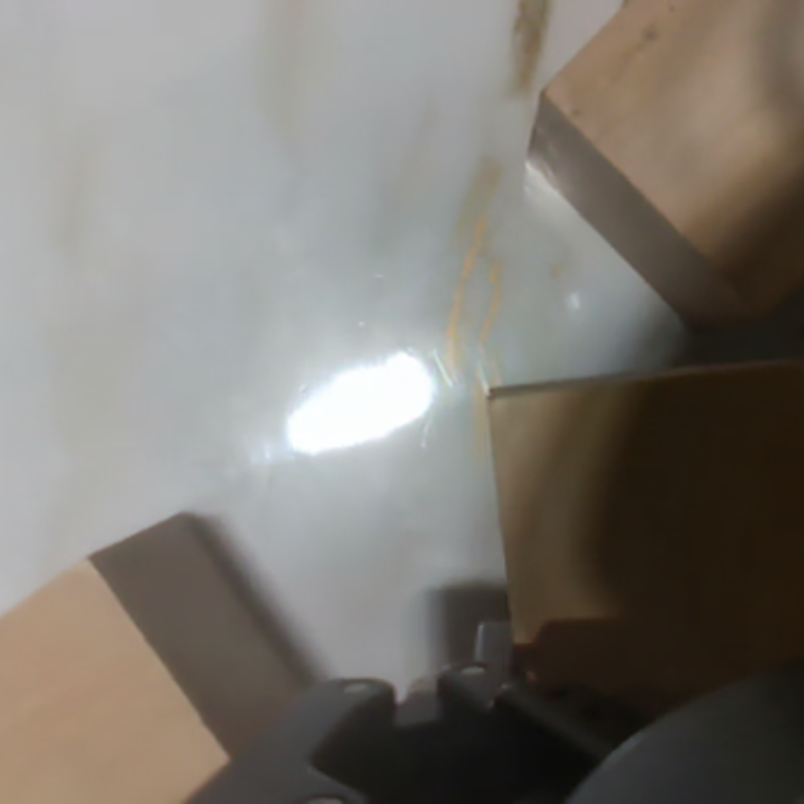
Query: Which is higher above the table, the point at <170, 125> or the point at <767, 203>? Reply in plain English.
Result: The point at <767, 203> is higher.
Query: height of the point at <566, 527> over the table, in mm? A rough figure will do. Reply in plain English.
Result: It's 71 millimeters up.
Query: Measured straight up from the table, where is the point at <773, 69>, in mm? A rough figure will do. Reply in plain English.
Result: It's 60 millimeters up.
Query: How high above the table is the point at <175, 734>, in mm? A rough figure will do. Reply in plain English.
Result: It's 58 millimeters up.
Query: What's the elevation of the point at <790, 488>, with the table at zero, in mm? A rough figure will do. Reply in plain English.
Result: It's 73 millimeters up.
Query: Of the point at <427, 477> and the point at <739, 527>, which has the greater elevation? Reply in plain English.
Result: The point at <739, 527> is higher.
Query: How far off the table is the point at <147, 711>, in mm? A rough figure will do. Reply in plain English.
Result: It's 58 millimeters up.
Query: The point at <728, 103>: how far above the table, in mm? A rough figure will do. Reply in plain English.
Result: Its height is 60 millimeters.
